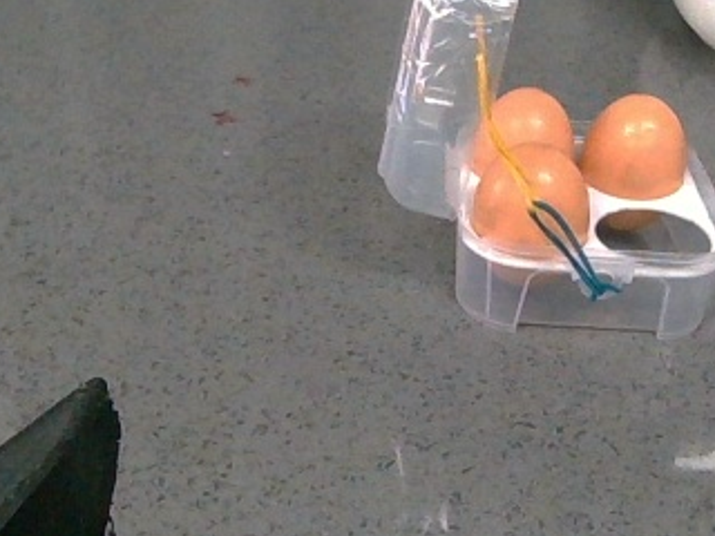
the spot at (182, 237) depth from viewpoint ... 371 millimeters.
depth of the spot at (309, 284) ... 346 millimeters.
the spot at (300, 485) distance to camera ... 266 millimeters.
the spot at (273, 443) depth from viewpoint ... 279 millimeters.
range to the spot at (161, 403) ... 292 millimeters.
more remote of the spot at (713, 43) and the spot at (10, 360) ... The spot at (713, 43).
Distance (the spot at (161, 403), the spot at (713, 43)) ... 414 millimeters.
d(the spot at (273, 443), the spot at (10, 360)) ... 98 millimeters.
